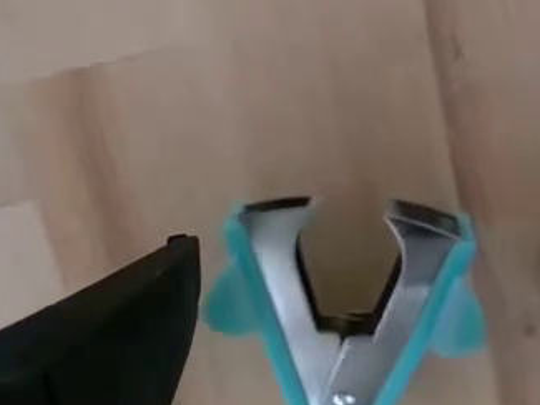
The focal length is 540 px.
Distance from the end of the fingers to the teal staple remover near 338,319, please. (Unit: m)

0.014

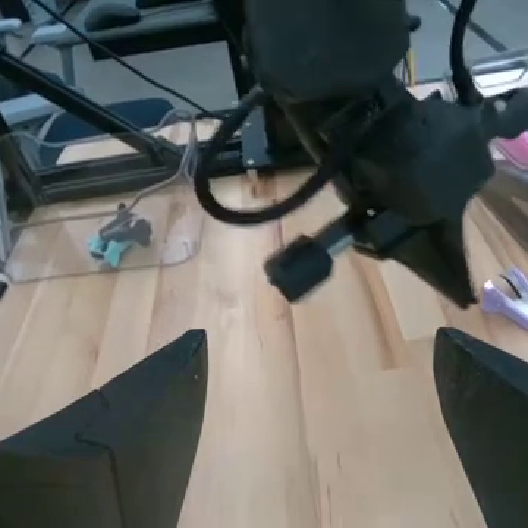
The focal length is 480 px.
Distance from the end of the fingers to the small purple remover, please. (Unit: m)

0.374

